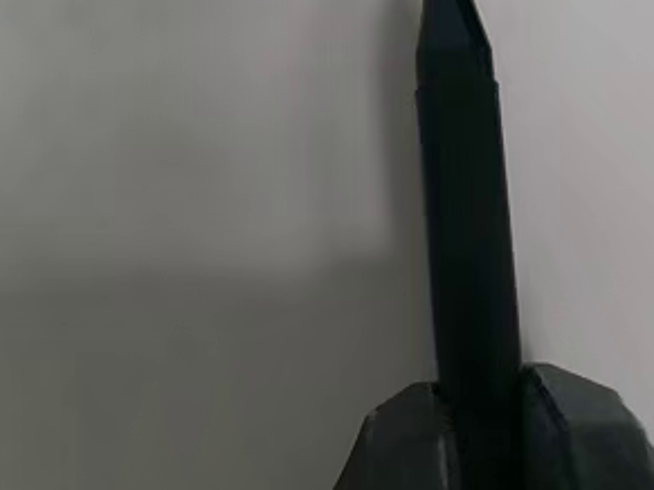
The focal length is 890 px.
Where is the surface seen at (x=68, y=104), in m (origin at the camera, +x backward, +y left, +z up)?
(-0.104, 0.029, 0.016)

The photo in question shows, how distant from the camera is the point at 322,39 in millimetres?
100

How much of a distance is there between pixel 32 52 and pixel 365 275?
0.150 ft

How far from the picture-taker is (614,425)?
0.078 m

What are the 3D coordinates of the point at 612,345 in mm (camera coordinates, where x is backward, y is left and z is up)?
(-93, -31, -11)

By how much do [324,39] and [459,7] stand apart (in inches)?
0.60

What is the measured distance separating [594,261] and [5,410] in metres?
0.067

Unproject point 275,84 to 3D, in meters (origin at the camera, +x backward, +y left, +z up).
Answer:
(-0.101, 0.005, 0.018)

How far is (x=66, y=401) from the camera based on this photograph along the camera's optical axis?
99mm

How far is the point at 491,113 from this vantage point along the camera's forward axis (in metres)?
0.094

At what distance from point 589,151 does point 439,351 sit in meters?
0.027

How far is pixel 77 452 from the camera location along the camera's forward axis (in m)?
0.098

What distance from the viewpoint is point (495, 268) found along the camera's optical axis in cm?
9.2

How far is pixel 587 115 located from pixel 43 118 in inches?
2.39

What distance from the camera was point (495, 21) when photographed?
9.8cm

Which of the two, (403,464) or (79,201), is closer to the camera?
(403,464)

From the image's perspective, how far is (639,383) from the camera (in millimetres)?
92

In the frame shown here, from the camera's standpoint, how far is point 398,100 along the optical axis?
0.323 ft

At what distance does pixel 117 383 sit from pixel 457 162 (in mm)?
44

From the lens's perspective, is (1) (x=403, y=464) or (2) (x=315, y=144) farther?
(2) (x=315, y=144)
